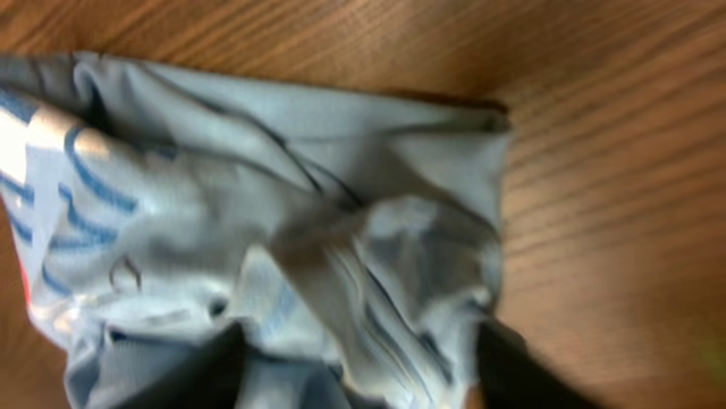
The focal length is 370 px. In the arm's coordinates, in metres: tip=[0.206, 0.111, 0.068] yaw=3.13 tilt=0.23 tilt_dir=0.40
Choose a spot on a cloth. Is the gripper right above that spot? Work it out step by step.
Cloth: at (278, 208)
Where the gripper would land: (391, 223)
Error right in the picture: about -0.047 m
Error up in the picture: about -0.001 m
Picture right, in the arm's axes = (cos(yaw), sin(yaw)) = (cos(3.13), sin(3.13)) = (-1.000, 0.012)
Picture up, in the arm's axes = (-sin(yaw), cos(yaw)) = (-0.012, -1.000)
Move = error right * picture right + error up * picture up = -0.047 * (-1.000, 0.012) + (-0.001) * (-0.012, -1.000) = (0.047, 0.000) m
New position = tip + move = (0.206, 0.111) + (0.047, 0.000) = (0.253, 0.111) m
Length of the move = sqrt(0.047^2 + 0.000^2) = 0.047 m
Lined up (within 0.02 m)? 0.047 >= 0.02, so no
